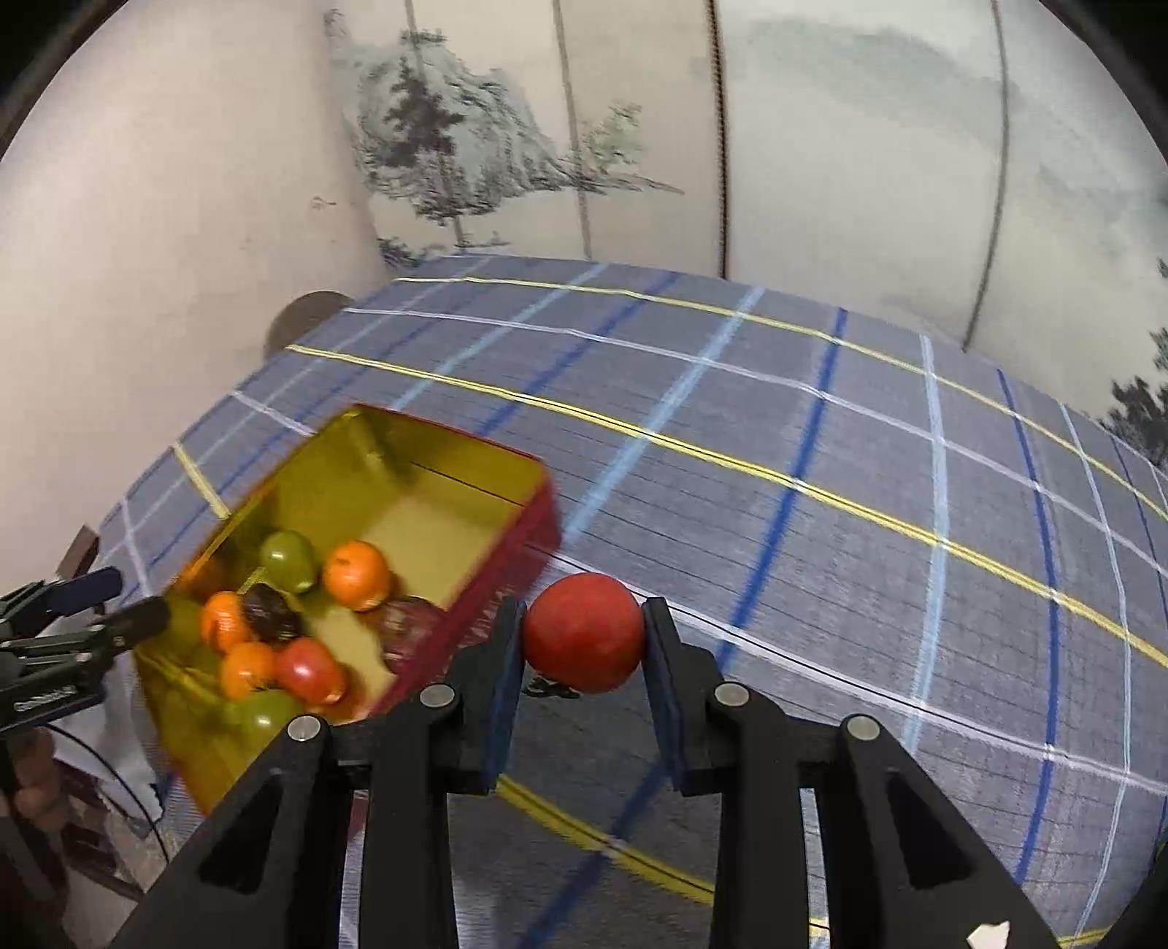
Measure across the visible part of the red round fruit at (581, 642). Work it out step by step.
Physical span ≈ 2.9 cm
Opposite edges: (563, 684), (609, 577)
Apparent span = √((609 - 563)² + (684 - 577)²) = 116 px
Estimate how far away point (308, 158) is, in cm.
109.3
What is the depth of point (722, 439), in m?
0.284
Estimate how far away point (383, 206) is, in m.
1.323
